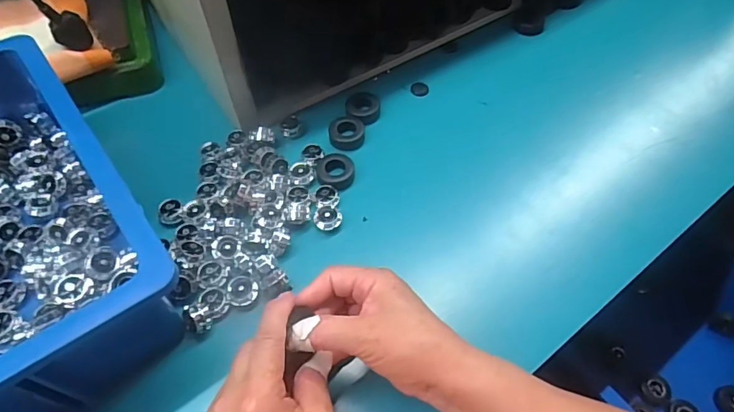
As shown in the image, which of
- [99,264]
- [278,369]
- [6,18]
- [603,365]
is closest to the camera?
[278,369]

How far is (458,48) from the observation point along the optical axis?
0.637 m

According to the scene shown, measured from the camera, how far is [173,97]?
1.914 feet

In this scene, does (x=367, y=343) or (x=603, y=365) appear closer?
(x=367, y=343)

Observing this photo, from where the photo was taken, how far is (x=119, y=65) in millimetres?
542

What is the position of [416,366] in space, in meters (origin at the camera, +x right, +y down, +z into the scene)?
(0.032, 0.103, 0.305)

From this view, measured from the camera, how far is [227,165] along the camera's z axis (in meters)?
0.479

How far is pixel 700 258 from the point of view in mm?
709

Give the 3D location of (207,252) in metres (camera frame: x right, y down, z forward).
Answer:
(-0.139, 0.041, 0.419)

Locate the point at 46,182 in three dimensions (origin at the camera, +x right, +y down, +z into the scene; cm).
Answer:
(-30.2, -2.2, 45.4)

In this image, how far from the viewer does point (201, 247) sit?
41.9 cm

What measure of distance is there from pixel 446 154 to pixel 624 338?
35.2cm

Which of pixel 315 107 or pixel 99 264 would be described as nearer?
pixel 99 264

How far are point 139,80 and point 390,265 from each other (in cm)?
38.8

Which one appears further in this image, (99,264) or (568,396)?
(99,264)

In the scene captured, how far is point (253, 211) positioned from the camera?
1.451 ft

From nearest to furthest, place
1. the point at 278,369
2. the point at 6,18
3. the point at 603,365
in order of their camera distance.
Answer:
1. the point at 278,369
2. the point at 6,18
3. the point at 603,365

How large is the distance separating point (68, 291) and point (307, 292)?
18.4cm

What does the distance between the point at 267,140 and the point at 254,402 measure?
291 mm

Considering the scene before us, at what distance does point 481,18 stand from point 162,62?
1.407 ft

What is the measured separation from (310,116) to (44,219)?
27.4 cm

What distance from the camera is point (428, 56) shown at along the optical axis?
24.56 inches

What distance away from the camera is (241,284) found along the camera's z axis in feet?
1.316
